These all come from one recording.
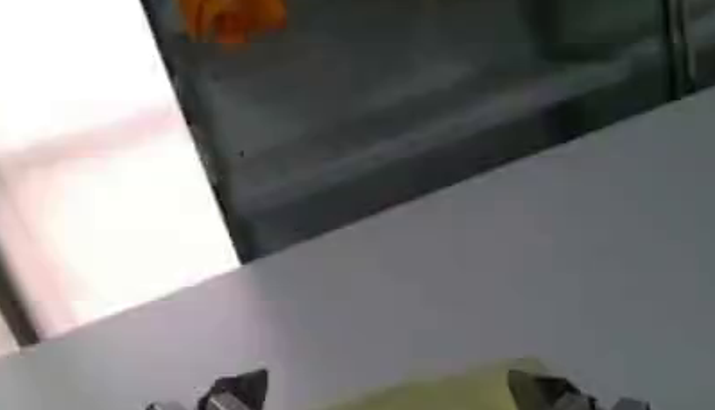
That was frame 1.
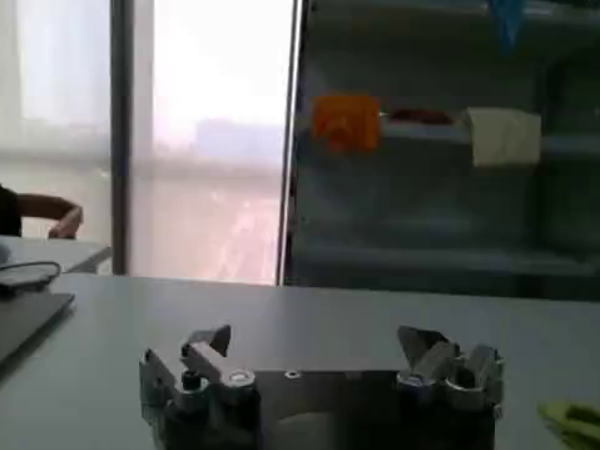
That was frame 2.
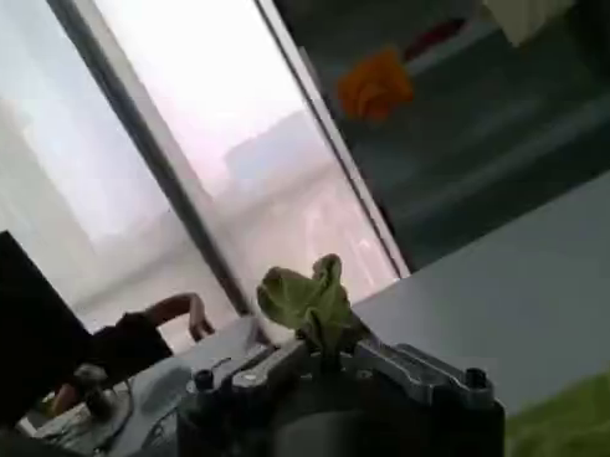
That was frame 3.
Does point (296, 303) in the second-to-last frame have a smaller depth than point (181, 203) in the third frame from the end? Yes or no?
yes

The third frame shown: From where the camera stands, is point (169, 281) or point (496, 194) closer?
point (496, 194)

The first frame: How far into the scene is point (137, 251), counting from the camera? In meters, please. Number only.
1.71

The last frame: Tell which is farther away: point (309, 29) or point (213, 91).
point (213, 91)

